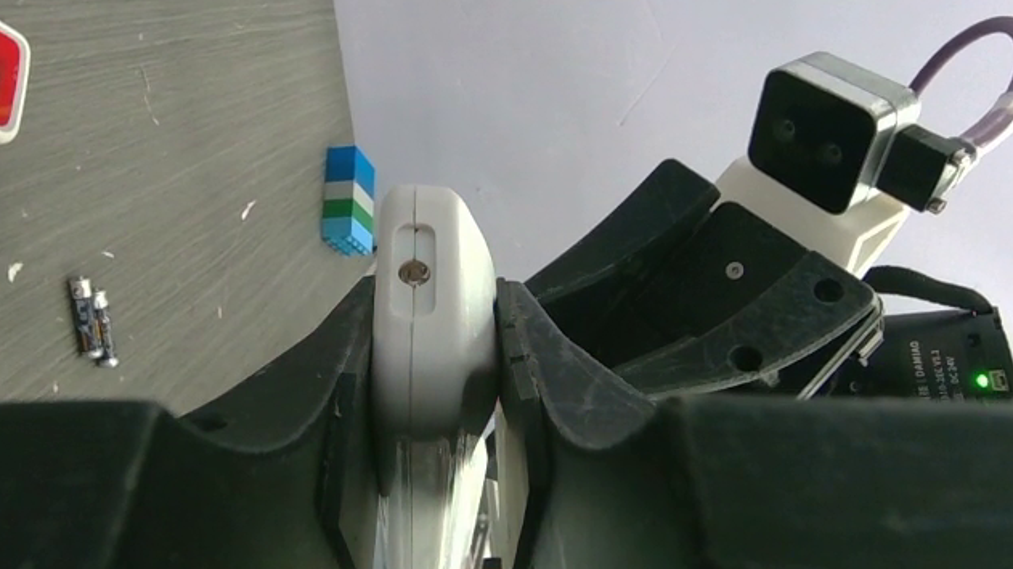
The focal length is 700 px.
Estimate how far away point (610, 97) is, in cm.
78.1
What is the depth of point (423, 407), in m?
0.105
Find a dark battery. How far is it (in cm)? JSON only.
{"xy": [81, 290], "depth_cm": 35.5}
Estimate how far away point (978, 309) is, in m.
0.254
